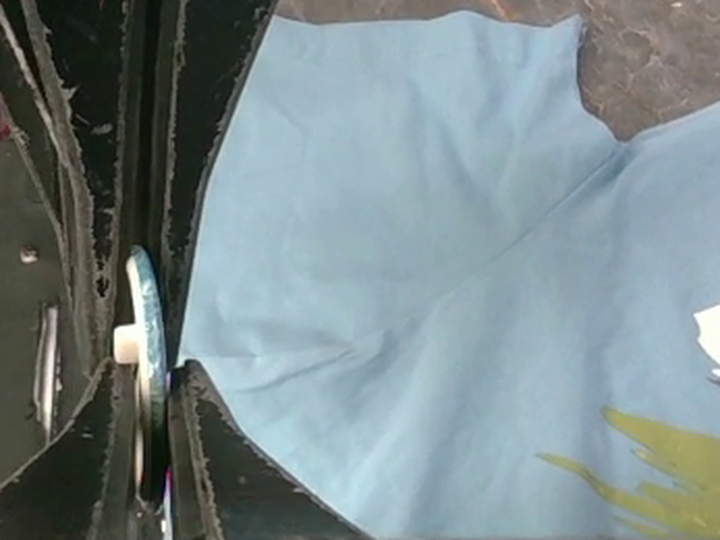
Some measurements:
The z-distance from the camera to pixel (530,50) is 17 inches.
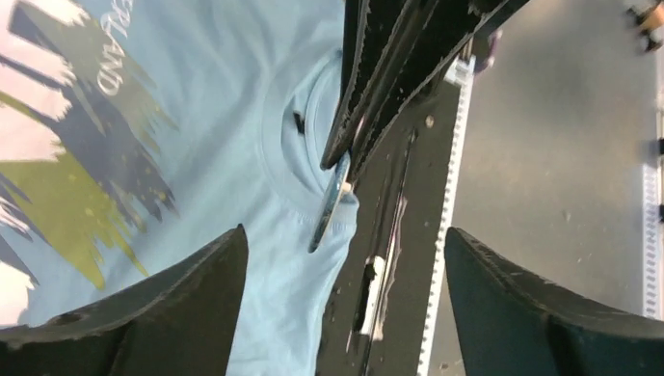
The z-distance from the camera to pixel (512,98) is 20 inches.
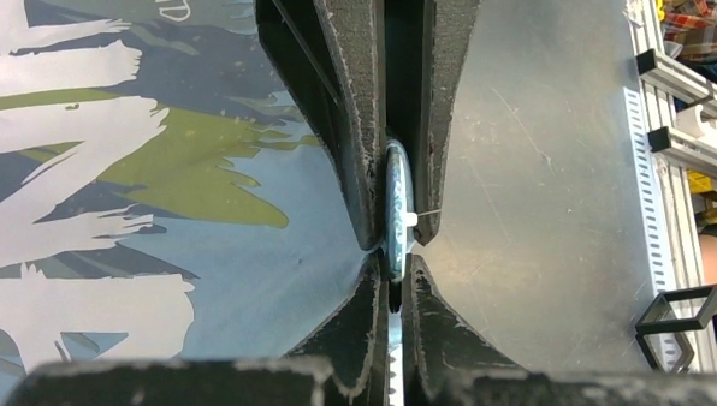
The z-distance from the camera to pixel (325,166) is 15 inches.
